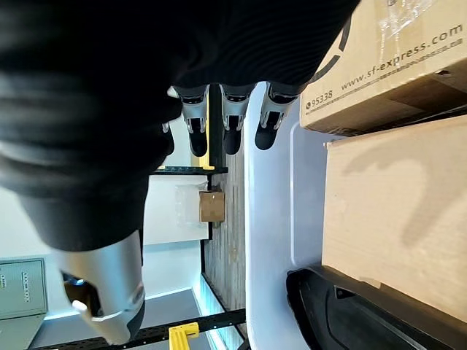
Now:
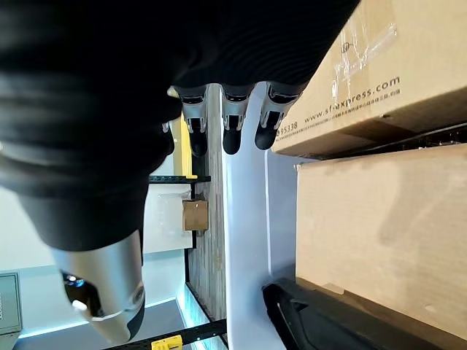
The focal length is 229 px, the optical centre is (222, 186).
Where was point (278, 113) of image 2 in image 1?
on the gripper
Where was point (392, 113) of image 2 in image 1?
[451, 68]
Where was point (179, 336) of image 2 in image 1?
[195, 323]
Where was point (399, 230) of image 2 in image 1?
[452, 207]
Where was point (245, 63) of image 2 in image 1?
on the gripper
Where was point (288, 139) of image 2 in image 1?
[321, 111]
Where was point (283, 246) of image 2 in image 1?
[309, 231]
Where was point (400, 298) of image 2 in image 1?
[449, 284]
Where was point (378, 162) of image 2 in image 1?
[428, 131]
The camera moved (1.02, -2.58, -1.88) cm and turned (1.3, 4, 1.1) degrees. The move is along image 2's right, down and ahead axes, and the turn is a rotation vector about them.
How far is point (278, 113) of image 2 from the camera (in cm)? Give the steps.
In image 1: it moves with the camera, so can't triangulate
Estimated depth ≈ 12.9 cm
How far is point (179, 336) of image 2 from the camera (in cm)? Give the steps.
In image 1: (195, 323)
Lens distortion: small
Without the rotation = (195, 323) rotated by (-1.3, -4, -1.1) degrees = (181, 332)
Disparity in y = 332 - 336 = -4 px, too small to triangulate
Estimated depth ≈ 68.9 cm
